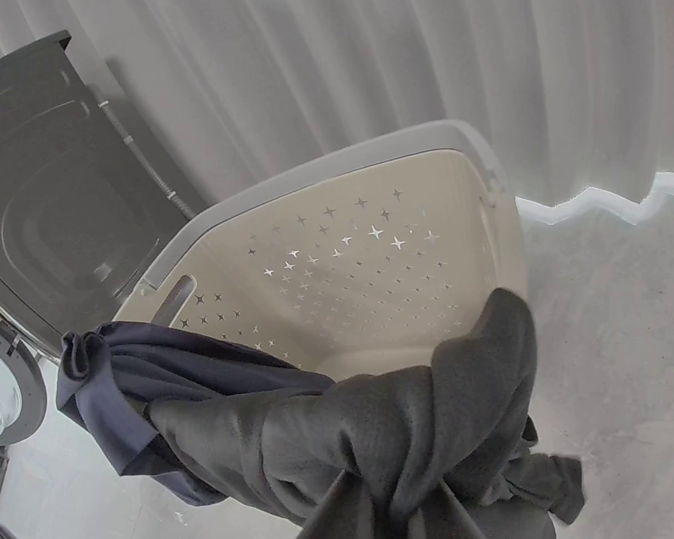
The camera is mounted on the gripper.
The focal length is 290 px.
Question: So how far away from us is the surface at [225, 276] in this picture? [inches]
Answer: 16.0 in

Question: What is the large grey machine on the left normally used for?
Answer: Washing or drying clothes

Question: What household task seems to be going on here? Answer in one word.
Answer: Laundry

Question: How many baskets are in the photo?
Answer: There is one basket.

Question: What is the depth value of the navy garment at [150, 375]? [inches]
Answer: 8.6 in

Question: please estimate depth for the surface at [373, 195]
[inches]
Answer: 11.3 in

